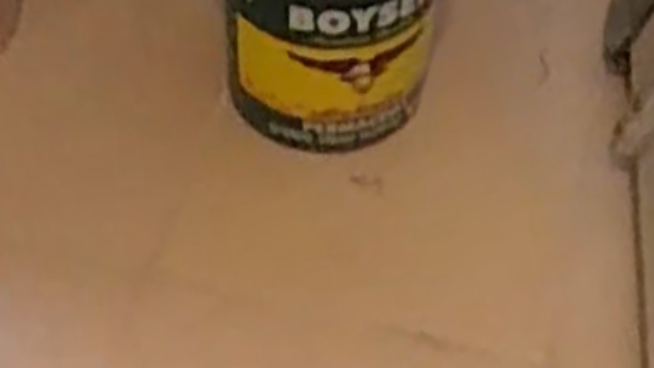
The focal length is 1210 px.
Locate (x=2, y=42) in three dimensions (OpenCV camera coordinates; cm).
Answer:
(-29.9, -13.0, 111.4)

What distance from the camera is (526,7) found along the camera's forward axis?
1.043 meters

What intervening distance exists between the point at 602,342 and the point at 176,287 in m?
0.311

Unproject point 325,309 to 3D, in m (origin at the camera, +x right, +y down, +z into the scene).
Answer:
(-0.001, 0.091, 0.872)

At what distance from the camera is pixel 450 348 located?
87.1cm

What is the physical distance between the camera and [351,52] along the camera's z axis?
871mm

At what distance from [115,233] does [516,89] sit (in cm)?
35.9

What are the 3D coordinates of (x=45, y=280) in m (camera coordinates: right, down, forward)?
(-0.209, 0.072, 0.902)

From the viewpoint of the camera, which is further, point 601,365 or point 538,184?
point 538,184

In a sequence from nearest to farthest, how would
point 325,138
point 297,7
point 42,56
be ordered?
1. point 297,7
2. point 325,138
3. point 42,56

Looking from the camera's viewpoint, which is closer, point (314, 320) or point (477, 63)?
point (314, 320)

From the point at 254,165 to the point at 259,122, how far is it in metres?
0.035

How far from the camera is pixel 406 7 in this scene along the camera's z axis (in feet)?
2.791

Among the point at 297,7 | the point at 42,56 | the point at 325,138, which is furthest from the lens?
the point at 42,56

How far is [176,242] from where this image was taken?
90.4 centimetres

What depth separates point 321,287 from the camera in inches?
34.70

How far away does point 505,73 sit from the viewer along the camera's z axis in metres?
1.026

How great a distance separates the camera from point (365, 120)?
939mm

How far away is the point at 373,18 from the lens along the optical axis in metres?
0.842

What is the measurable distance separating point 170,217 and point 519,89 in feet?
1.054

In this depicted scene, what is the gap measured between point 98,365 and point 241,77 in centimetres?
24.6

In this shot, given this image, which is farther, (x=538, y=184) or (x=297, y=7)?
(x=538, y=184)

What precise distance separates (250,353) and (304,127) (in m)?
0.189
